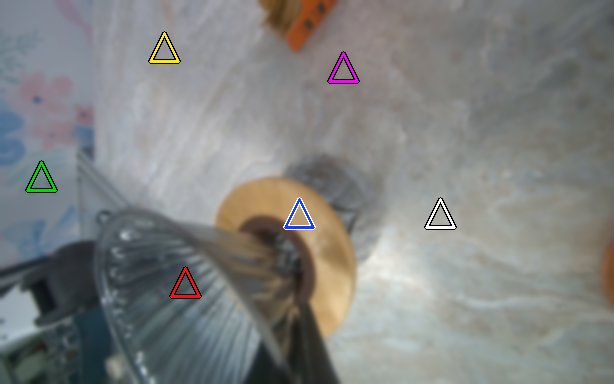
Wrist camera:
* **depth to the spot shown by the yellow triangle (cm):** 29.8
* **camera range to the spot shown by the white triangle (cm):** 18.0
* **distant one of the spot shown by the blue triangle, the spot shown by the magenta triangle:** spot shown by the magenta triangle
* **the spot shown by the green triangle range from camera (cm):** 46.4
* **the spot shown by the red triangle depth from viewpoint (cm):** 12.5
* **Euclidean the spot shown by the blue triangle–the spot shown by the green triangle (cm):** 64.8
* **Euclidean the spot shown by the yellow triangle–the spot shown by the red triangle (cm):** 31.5
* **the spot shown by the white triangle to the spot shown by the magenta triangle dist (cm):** 14.6
